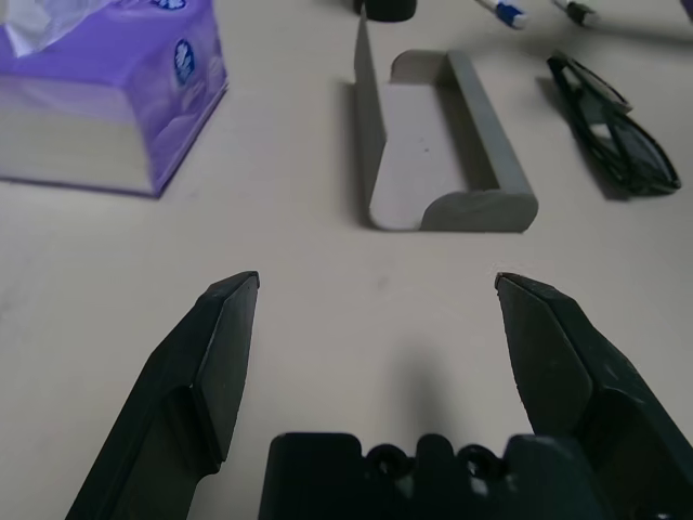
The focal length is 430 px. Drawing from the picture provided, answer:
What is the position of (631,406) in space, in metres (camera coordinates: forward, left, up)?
(0.072, -0.049, -0.026)

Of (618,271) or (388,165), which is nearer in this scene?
(618,271)

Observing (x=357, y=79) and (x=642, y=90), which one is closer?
(x=357, y=79)

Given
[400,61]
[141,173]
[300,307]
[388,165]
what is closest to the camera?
[300,307]

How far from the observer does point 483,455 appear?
0.061 meters

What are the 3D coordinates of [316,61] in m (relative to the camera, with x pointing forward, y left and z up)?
(0.332, 0.024, 0.152)

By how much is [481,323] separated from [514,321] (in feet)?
0.238

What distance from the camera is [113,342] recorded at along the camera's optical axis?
6.56 inches

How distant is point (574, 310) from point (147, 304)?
16.0cm

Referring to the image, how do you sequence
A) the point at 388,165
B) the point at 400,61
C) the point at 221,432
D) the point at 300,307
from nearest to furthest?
the point at 221,432
the point at 300,307
the point at 388,165
the point at 400,61

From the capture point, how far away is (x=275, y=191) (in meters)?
0.230

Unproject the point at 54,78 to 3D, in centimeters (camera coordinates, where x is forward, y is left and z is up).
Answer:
(18.0, 12.5, 7.6)

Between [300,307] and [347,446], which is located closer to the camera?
[347,446]

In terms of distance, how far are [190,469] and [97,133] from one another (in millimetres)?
175

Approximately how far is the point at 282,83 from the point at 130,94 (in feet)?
0.462

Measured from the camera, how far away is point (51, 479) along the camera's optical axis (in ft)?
0.440

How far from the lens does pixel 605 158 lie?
25.1 centimetres

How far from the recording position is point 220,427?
0.085 meters

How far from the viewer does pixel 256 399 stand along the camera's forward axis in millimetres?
155

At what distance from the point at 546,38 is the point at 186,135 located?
33.0 centimetres

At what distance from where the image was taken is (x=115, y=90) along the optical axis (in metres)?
0.181

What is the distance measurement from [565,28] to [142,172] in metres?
0.399

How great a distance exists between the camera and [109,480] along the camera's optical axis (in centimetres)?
6.1
